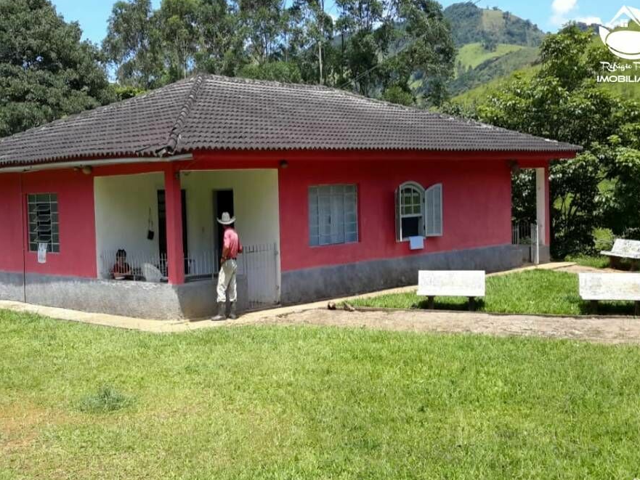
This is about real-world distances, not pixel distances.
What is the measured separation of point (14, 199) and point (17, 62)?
15421 millimetres

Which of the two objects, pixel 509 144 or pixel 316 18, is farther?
pixel 316 18

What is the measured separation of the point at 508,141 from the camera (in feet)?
59.0

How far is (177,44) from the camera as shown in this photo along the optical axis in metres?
47.0

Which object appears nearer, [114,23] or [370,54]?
[370,54]

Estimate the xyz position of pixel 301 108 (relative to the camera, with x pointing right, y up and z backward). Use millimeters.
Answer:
(-385, 2765, -15965)

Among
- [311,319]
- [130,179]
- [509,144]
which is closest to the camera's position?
[311,319]

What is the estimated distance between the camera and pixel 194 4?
46.3 metres

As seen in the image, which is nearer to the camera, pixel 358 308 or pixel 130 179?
pixel 358 308

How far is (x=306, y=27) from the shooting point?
39777 millimetres

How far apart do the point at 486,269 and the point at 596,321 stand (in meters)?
7.37

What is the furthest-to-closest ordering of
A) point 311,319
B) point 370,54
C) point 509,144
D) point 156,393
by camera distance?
point 370,54
point 509,144
point 311,319
point 156,393

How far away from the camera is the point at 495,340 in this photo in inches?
372

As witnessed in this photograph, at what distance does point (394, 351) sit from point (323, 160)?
5.67 m

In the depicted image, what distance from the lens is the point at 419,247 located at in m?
15.9

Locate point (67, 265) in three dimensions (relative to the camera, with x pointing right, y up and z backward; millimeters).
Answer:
(-4787, -481, -14151)

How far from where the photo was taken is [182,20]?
4683cm

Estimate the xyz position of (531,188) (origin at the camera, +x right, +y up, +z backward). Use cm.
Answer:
(587, 143, -2135)

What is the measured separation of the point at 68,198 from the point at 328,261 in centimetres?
504

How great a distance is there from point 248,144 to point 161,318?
10.2 ft

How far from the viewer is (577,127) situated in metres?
21.4

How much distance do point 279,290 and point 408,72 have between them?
2747 centimetres

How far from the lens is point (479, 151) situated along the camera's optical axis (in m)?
16.5
